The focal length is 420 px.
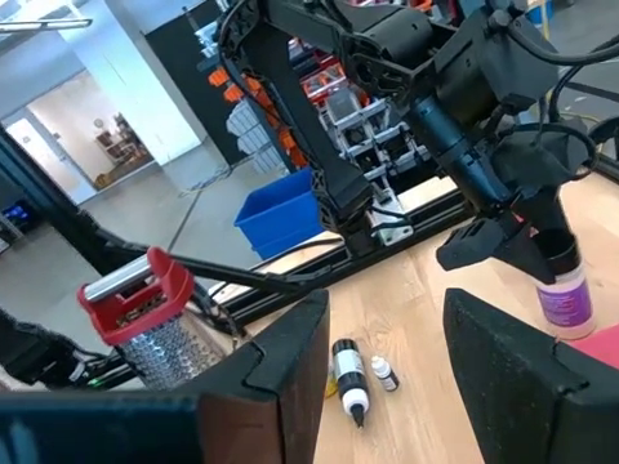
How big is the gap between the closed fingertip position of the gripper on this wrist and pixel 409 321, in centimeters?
45.7

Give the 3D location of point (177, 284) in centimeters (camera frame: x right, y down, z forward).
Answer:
(-15.4, 6.2, 50.5)

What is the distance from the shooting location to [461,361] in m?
0.09

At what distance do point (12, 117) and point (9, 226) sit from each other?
1.26 metres

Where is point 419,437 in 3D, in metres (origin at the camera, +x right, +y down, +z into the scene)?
(0.110, 0.205, 0.404)

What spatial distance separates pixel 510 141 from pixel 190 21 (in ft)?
15.36

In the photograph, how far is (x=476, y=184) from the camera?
0.34 meters

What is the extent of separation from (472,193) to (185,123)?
17.077 feet

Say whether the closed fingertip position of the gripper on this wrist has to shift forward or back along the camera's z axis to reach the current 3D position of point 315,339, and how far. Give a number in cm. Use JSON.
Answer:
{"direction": "back", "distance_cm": 2.7}

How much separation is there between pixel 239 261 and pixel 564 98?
2.42 m

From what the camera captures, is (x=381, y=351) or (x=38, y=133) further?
(x=38, y=133)

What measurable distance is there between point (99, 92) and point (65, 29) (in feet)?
2.20

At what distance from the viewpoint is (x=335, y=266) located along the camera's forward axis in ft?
2.29

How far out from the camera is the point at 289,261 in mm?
820

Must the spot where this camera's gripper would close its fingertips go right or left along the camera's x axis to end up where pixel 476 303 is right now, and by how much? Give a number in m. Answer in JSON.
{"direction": "right", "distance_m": 0.018}

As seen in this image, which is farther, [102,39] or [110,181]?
[110,181]

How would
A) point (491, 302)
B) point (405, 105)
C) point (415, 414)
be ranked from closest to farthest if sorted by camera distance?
1. point (405, 105)
2. point (415, 414)
3. point (491, 302)

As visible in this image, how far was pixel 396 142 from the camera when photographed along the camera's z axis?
7.360ft

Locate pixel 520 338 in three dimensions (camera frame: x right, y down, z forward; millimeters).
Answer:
(38, 19, 72)

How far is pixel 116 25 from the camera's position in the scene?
15.290 ft

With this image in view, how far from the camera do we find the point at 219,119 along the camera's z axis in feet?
15.47

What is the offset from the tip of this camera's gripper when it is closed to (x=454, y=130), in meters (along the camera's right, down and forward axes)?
(0.100, -0.102, 0.227)

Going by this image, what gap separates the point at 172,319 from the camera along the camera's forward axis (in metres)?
0.50

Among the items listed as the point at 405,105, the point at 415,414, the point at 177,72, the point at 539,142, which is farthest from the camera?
the point at 177,72

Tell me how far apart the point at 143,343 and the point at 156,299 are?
0.236ft

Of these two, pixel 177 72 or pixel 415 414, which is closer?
pixel 415 414

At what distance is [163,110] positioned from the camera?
506.7 cm
